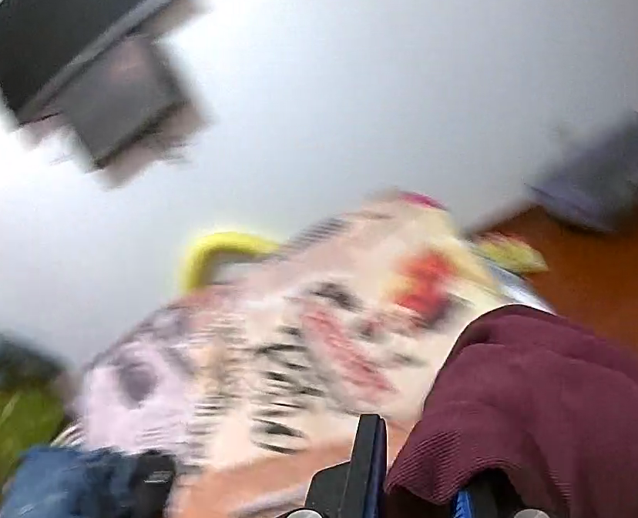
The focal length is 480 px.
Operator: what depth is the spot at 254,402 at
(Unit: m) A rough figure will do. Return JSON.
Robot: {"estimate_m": 0.64}
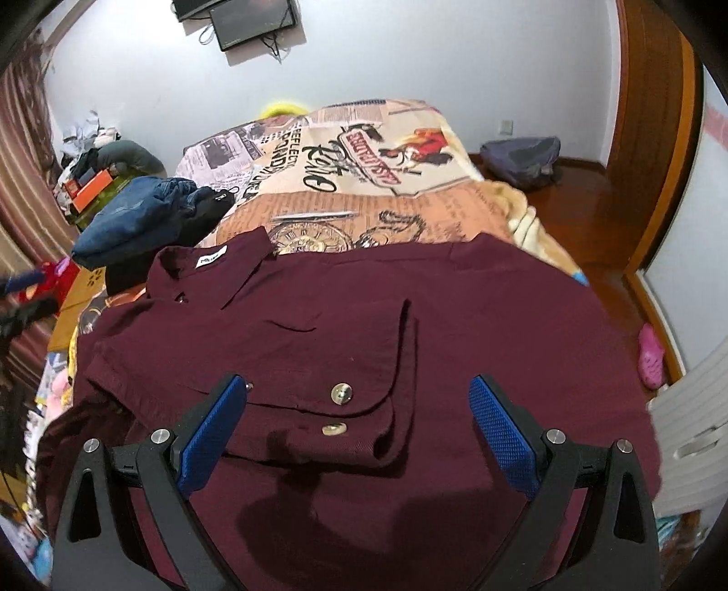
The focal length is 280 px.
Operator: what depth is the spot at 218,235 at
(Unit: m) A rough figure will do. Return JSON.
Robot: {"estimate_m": 0.39}
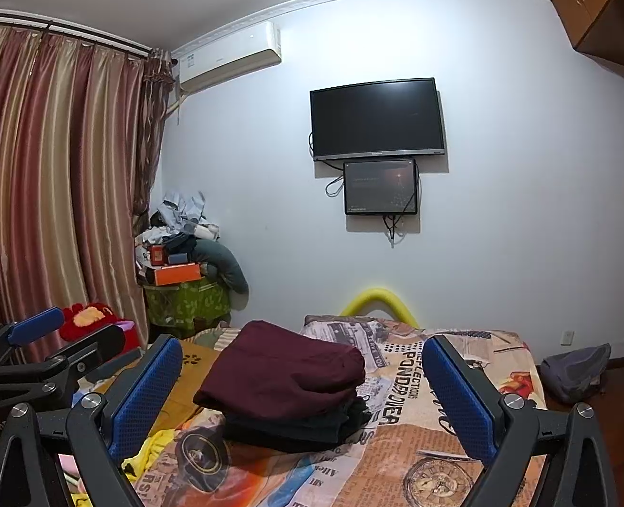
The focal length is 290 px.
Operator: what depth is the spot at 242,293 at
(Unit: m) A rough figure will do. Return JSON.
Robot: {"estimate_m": 1.95}
